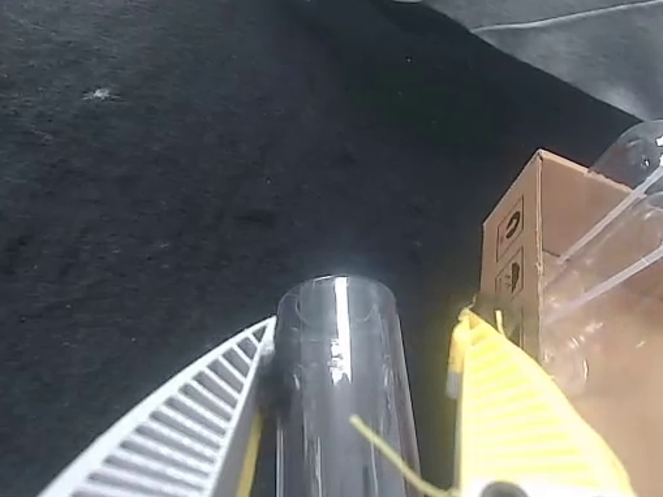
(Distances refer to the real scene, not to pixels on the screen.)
The distance from the point at (650, 286) to the point at (551, 493) is 167 mm.
Along the camera's viewing axis, the point at (589, 0) is 367 mm out.
From the viewpoint of this photo, the point at (650, 286) is 216 mm away.
Of the point at (280, 3) and the point at (507, 243), the one sitting further away is the point at (280, 3).
Along the camera's viewing axis, the point at (63, 98) is 267 mm out.
In camera coordinates, the point at (448, 102) has a depth of 364 mm.
The camera is separated from the point at (551, 493) by 77 mm.
The distance of the point at (589, 0) from the point at (280, 3) is about 196 mm.
